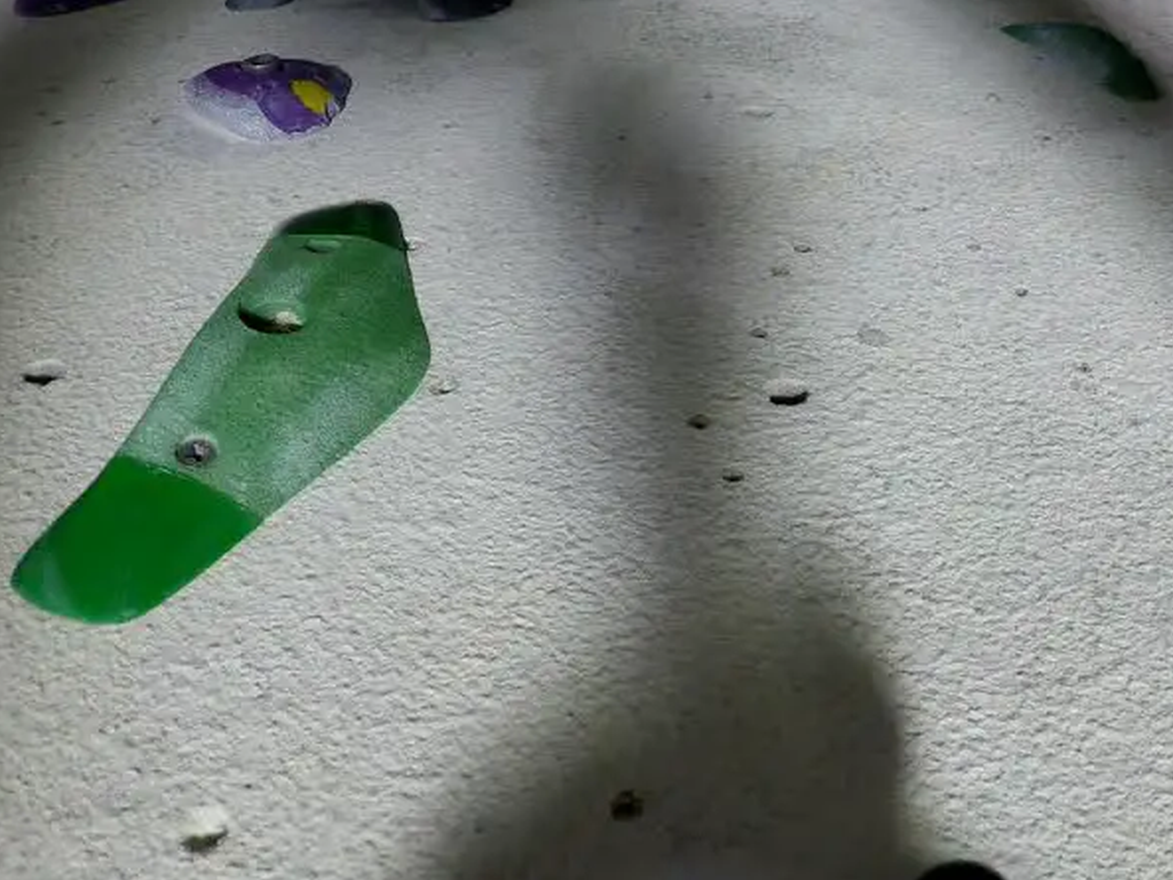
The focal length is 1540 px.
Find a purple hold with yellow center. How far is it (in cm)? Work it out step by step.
Position in the image: (269, 97)
Endpoints: (184, 99), (348, 93)
Apparent span = √((348 − 184)² + (99 − 93)²) = 164 px
Physical span ≈ 14.4 cm
Depth = focal length × physical span ÷ apparent span = 1540 × 14.4 ÷ 164 = 135.2 cm
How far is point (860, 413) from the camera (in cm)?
106.1
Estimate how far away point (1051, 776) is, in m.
0.845
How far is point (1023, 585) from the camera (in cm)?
94.6
